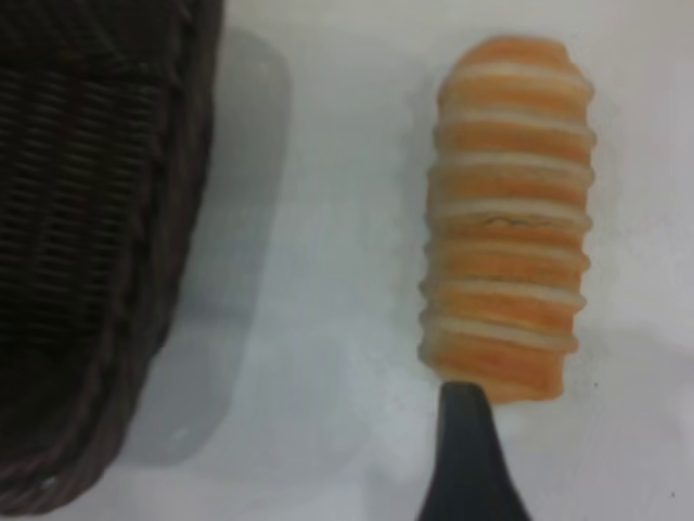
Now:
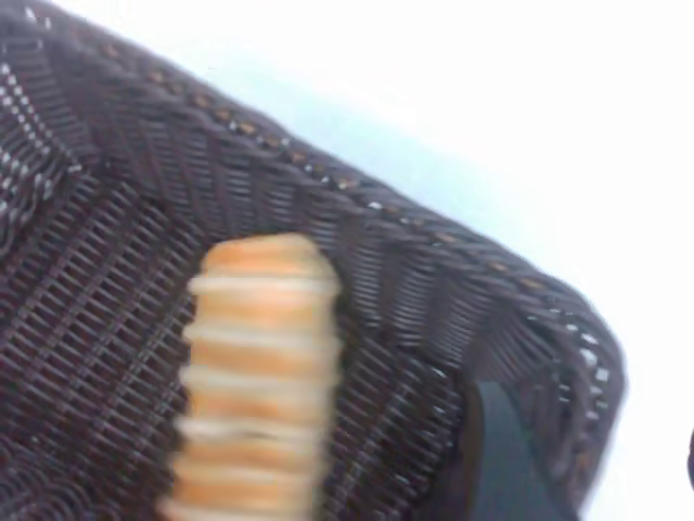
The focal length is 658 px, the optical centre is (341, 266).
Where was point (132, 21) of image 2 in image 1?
out of view
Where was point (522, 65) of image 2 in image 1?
out of view
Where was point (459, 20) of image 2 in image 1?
out of view
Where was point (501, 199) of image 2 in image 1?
out of view
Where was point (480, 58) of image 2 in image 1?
out of view
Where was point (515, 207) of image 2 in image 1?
out of view
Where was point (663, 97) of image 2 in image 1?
out of view
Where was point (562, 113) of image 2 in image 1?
out of view
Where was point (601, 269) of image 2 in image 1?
out of view
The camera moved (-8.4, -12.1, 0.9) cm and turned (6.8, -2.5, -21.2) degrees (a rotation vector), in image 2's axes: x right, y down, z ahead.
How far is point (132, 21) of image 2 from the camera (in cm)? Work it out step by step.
Same point in image 1: out of view, so can't triangulate
Depth ≈ 37.9 cm
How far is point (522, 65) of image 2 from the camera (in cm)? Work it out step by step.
Same point in image 1: out of view, so can't triangulate
Depth ≈ 36.4 cm
